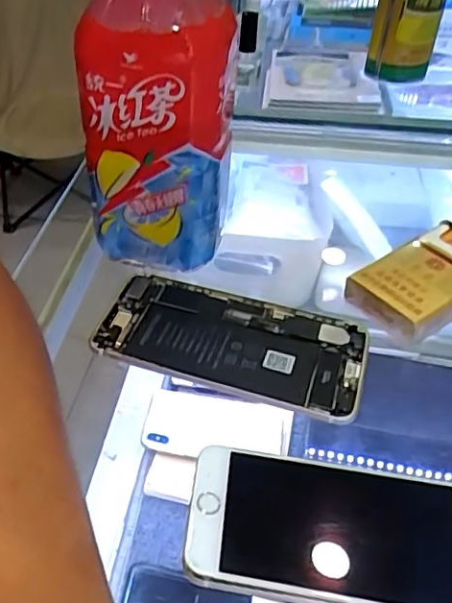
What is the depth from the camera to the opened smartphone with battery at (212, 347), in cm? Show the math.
Edge pixels: (105, 316), (363, 381)
Physical size parallel to the image plane ≈ 16.0 cm
Size in the image = √((363 − 105)² + (381 − 316)²) = 266 px
Focal length ≈ 590 px
Depth = focal length × physical size / size in the image = 590 × 16.0 / 266 = 35.5 cm
